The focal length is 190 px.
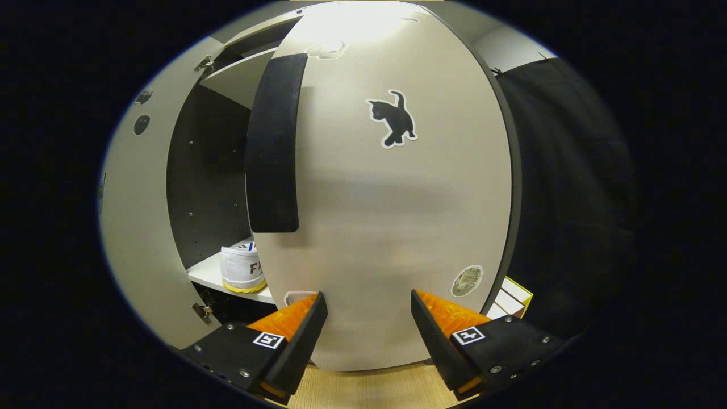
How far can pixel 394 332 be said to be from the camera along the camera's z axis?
0.163 meters

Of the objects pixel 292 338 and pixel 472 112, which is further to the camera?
pixel 472 112

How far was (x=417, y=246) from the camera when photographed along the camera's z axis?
0.473 feet

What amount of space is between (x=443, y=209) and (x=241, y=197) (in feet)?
1.642

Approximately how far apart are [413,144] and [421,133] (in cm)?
1.4

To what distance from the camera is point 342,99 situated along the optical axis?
117 millimetres

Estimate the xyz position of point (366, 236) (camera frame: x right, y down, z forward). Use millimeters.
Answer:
(1, 24, 138)

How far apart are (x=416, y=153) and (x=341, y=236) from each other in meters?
0.093

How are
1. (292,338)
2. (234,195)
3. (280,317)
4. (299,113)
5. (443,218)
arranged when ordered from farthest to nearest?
(234,195)
(443,218)
(299,113)
(280,317)
(292,338)

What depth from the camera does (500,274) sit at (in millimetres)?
163

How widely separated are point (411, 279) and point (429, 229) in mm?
55

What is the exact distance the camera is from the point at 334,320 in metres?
0.152

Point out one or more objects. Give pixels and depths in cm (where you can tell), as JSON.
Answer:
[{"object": "white shoe", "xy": [241, 267], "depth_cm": 17.1}, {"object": "cabinet shelf", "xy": [207, 272]}, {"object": "black handle", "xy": [272, 147]}, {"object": "yellow-edged box", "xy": [511, 301]}]

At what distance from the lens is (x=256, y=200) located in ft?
0.328

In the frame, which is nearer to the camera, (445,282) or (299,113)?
(299,113)

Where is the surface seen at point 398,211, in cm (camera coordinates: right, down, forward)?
(2.6, 0.2, 13.7)

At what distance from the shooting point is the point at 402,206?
137 millimetres

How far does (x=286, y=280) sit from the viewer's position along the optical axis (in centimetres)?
13.9
